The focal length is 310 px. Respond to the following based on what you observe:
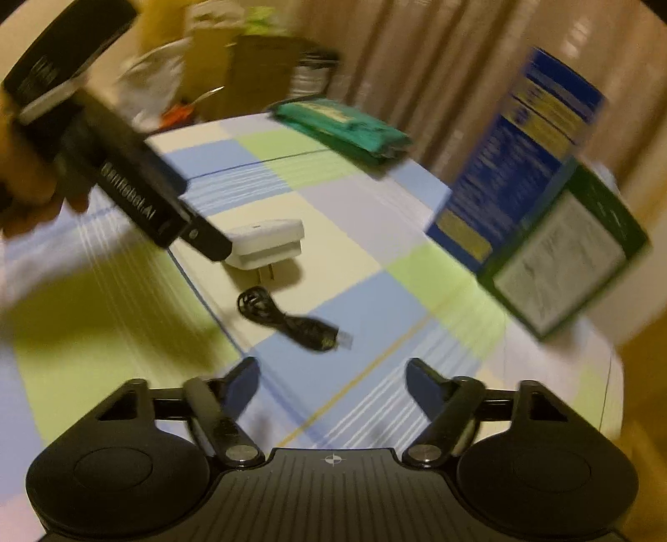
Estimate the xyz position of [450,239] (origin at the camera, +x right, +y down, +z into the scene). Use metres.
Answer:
(0.145, -0.060, 0.362)

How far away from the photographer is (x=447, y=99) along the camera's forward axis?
3.364 feet

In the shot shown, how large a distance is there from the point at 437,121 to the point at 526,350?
111.7cm

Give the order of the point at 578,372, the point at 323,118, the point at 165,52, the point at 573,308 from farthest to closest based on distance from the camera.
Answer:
the point at 165,52 > the point at 323,118 > the point at 578,372 > the point at 573,308

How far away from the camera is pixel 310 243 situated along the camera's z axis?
1.011 ft

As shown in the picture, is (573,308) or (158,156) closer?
(158,156)

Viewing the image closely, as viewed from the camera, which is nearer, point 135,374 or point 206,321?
point 135,374

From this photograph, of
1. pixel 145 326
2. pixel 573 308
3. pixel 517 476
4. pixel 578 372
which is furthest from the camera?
pixel 578 372

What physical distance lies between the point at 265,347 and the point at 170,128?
89.2 centimetres

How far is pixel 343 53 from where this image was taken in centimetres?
118.0

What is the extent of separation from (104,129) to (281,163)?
29.9 centimetres

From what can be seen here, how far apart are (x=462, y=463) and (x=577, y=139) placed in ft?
1.040

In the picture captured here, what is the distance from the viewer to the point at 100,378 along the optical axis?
6.46 inches

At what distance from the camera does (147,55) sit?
661 mm

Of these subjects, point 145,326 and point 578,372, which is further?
point 578,372

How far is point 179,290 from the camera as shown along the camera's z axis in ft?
0.753

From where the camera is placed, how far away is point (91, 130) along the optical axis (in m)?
0.098

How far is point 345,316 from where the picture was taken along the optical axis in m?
0.265

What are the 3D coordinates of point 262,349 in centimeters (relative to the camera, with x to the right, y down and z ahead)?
(-5.1, 4.5, 22.2)

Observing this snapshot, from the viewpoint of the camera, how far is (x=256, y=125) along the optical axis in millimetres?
442

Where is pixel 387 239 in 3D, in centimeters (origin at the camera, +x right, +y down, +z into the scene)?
(6.2, -5.6, 35.0)

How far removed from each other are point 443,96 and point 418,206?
95.9 cm

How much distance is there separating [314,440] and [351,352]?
0.078m
